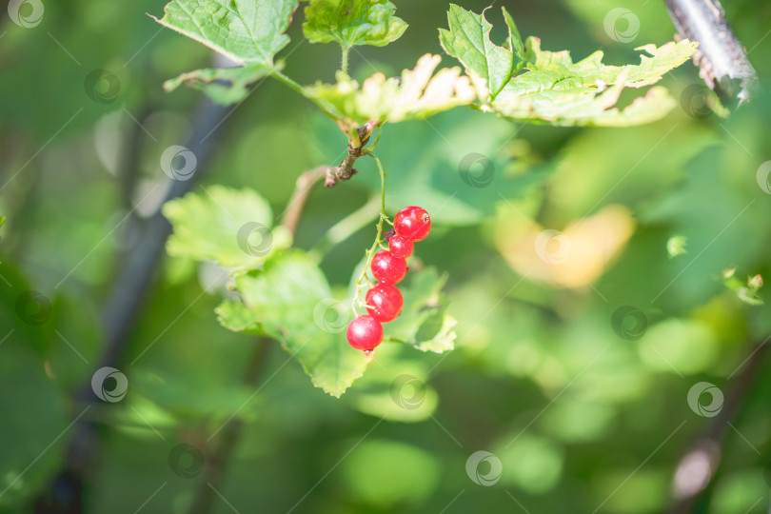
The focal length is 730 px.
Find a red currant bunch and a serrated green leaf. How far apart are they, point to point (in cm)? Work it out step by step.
Red currant bunch: at (388, 278), depth ≈ 18.6 cm
Serrated green leaf: at (558, 77), depth ≈ 16.8 cm
Difference across the image ≈ 6.1 cm
Depth difference = 18.6 - 16.8 = 1.8 cm
Straight-line distance = √(difference across the image² + depth difference²) = √(6.1² + 1.8²) = 6.4 cm
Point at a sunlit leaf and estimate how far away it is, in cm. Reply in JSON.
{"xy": [395, 93], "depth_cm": 14.7}
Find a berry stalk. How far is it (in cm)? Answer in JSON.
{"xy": [378, 237], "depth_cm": 17.3}
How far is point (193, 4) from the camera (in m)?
0.170
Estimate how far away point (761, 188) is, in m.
0.237
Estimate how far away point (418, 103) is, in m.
0.145
